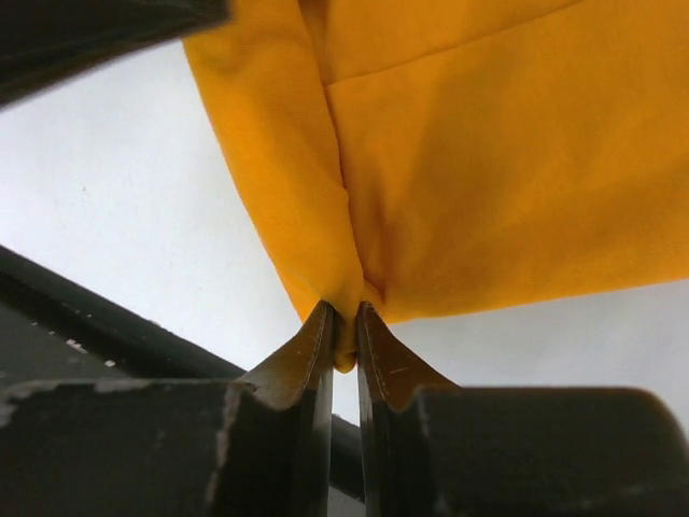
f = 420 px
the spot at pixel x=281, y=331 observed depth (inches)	7.7
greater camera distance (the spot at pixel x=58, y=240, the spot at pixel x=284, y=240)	spot at pixel x=58, y=240
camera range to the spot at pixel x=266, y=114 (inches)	5.4
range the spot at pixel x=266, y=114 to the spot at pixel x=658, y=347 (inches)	6.0
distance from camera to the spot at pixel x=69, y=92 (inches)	7.6
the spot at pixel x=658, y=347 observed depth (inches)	5.6
